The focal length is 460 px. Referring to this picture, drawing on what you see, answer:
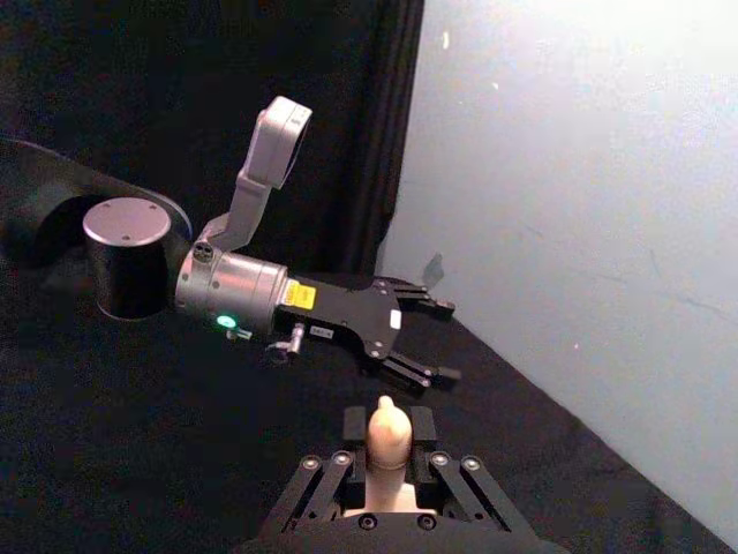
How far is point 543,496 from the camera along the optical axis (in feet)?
1.300

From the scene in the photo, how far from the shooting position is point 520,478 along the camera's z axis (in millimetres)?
414

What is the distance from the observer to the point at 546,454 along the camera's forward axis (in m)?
0.453

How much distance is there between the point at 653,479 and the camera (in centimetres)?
45.0

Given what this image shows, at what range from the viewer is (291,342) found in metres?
0.337

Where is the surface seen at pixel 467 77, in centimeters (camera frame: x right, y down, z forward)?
(17.1, -33.6, 76.2)

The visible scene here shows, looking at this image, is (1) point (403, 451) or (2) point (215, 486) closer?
(1) point (403, 451)

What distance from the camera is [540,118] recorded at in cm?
61.0

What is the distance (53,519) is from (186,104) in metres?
0.726

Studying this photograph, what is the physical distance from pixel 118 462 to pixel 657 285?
513 mm

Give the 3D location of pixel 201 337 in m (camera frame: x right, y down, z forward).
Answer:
(-0.196, 0.071, 0.537)

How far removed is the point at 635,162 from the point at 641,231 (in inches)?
2.97

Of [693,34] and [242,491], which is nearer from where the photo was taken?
[242,491]

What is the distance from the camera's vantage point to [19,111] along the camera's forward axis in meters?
0.738

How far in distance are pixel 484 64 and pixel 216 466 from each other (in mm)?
684

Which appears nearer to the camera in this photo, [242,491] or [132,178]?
[242,491]

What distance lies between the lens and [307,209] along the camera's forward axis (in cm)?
98.5

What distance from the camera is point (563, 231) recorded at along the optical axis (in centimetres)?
56.9

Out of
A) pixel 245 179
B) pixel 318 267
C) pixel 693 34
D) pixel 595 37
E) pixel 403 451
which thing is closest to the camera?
pixel 403 451

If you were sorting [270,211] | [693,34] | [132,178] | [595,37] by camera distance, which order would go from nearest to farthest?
[693,34]
[595,37]
[132,178]
[270,211]

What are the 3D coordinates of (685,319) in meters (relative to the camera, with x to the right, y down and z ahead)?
(0.305, 0.040, 0.430)

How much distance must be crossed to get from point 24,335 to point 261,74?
612 millimetres

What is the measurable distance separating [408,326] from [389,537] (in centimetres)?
61.3
